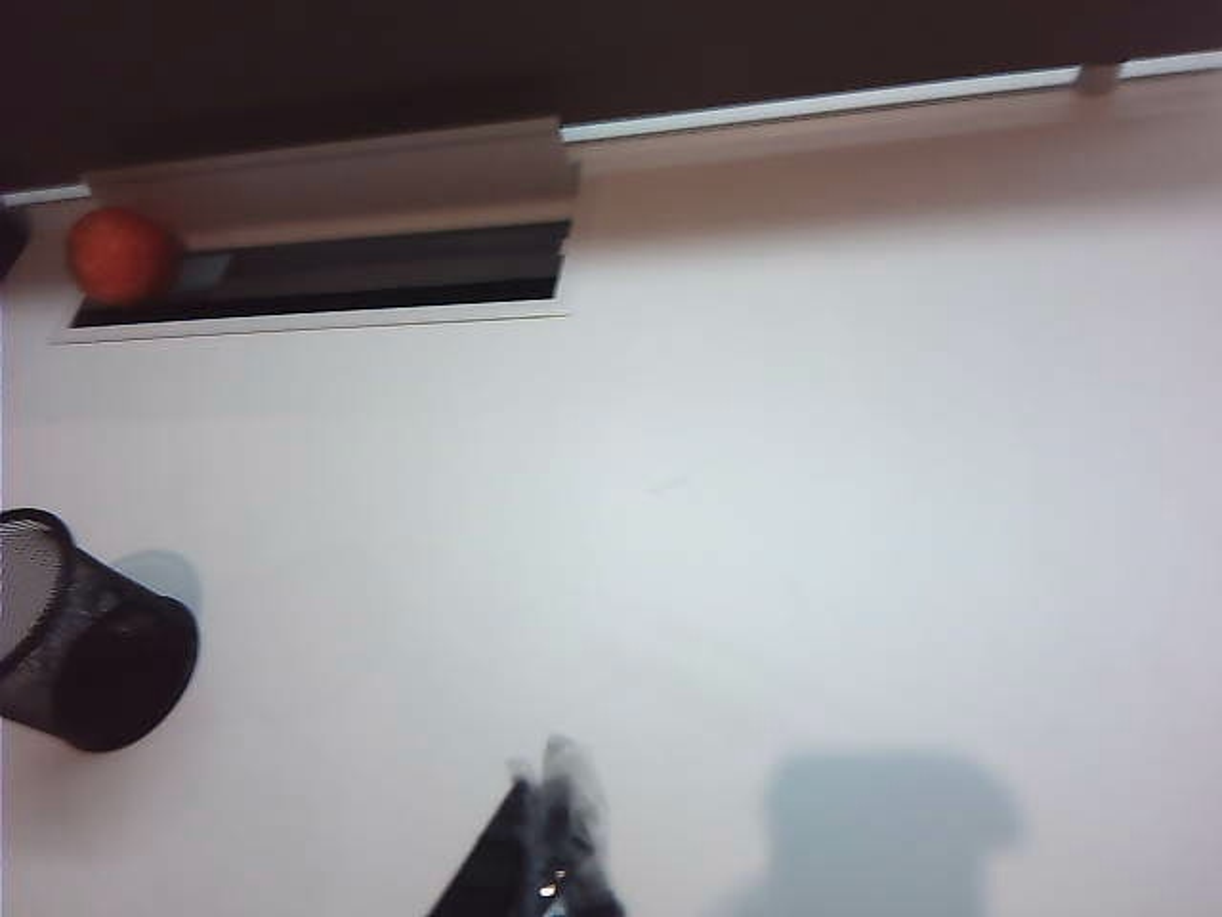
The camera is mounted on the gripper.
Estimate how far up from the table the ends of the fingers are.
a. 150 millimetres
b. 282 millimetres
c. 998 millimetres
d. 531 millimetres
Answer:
b. 282 millimetres
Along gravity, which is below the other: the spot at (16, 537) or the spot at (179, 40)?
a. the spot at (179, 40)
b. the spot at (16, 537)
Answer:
b. the spot at (16, 537)
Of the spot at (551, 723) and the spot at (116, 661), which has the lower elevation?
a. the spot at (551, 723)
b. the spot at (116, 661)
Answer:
a. the spot at (551, 723)
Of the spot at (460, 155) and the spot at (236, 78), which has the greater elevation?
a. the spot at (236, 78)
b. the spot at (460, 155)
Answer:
a. the spot at (236, 78)
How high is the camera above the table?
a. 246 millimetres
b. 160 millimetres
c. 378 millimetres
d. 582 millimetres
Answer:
c. 378 millimetres
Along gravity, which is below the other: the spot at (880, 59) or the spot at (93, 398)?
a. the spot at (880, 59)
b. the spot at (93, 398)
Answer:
b. the spot at (93, 398)
